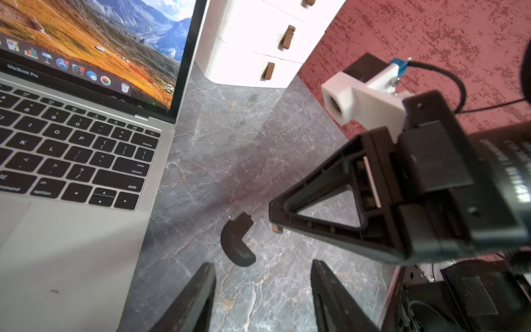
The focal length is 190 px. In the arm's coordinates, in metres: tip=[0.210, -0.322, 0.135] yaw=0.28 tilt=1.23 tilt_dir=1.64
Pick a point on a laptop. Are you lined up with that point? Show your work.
Laptop: pixel (96, 60)
Where the gripper would land, going straight down: (198, 299)
Gap right in the image ≈ -0.168 m
Gap up in the image ≈ 0.192 m
Image right, in the arm's axes = (cos(yaw), sin(yaw)) = (cos(0.28), sin(0.28)) = (0.961, 0.276)
Image up, in the arm's axes = (-sin(yaw), cos(yaw)) = (-0.276, 0.961)
Move = gap right × image right + gap up × image up = -0.168 × (0.961, 0.276) + 0.192 × (-0.276, 0.961) = (-0.214, 0.138) m
Goal = tip + move = (0.210, -0.322) + (-0.214, 0.138) = (-0.004, -0.184) m
Length of the move = √((-0.214)² + 0.138²) = 0.255 m
Lined up (within 0.02 m)? 0.255 ≥ 0.02, so no
